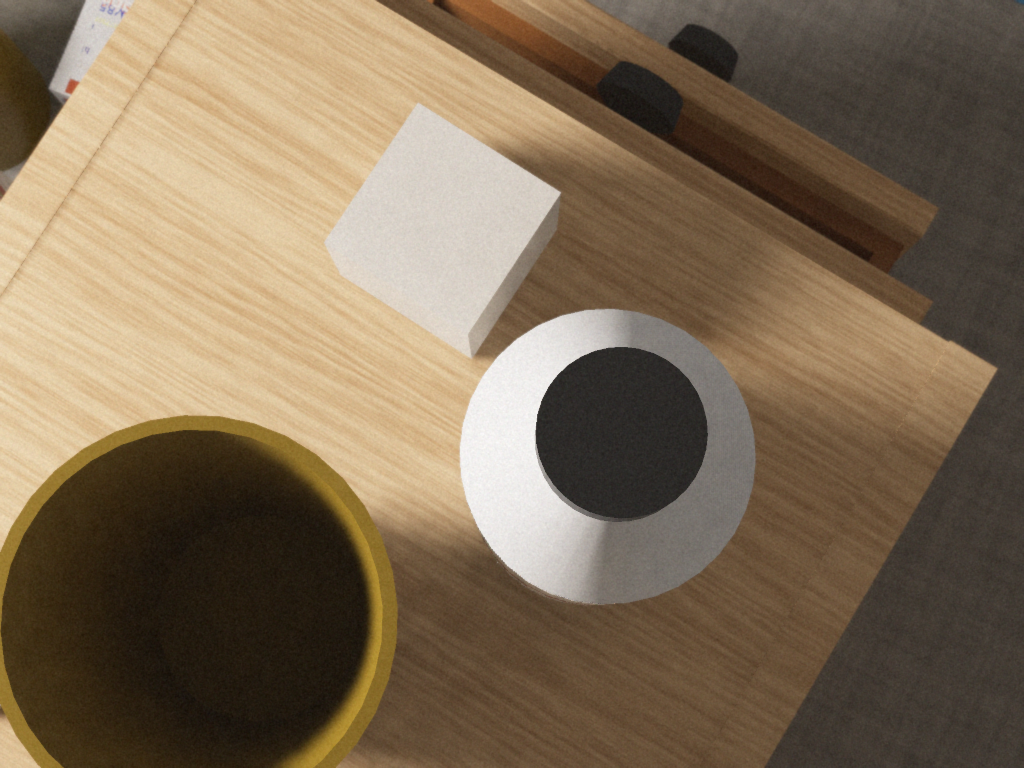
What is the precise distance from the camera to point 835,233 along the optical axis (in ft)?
2.060

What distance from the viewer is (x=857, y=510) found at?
449mm

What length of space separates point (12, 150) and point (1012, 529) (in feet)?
1.690

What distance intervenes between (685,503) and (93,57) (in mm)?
555

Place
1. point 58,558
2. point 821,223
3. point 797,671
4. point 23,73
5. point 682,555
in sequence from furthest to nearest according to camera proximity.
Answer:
point 23,73
point 821,223
point 797,671
point 58,558
point 682,555

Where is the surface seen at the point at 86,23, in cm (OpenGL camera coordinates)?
(-19.6, 16.6, -80.5)

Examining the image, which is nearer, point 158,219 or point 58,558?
point 58,558

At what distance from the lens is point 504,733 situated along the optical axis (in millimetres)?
442

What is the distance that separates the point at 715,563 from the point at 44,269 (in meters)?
0.191

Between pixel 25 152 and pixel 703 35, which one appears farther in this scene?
pixel 25 152

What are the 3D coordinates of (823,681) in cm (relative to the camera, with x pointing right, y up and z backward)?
(14.8, -14.1, -83.0)

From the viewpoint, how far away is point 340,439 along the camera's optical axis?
0.452m

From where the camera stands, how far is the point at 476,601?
447 millimetres

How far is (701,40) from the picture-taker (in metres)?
0.655

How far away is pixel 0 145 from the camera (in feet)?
2.721

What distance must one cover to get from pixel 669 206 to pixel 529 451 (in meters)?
0.153

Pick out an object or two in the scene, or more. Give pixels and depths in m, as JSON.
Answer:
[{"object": "block", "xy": [444, 230], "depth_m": 0.417}, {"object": "bottle", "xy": [606, 457], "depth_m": 0.303}]

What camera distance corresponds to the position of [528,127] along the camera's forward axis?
1.517ft
